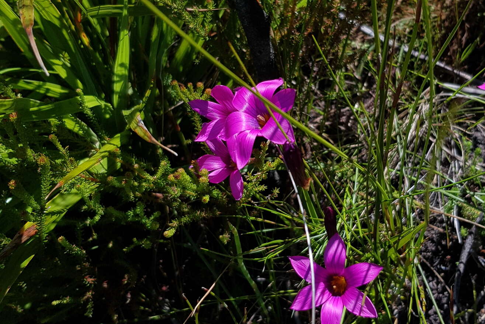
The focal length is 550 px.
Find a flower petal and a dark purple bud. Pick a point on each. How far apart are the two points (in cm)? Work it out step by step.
Flower petal: pixel (332, 316), depth ~ 30.7 cm
Dark purple bud: pixel (295, 164), depth ~ 32.1 cm
Difference in the image plane ~ 8.5 cm
Depth difference = 32.1 - 30.7 = 1.4 cm
Distance = sqrt(difference in the image plane**2 + depth difference**2) = sqrt(8.5**2 + 1.4**2) = 8.6 cm
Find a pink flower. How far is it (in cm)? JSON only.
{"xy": [335, 286], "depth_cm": 33.3}
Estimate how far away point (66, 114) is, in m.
0.354
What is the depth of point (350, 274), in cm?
32.4
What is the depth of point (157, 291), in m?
0.410
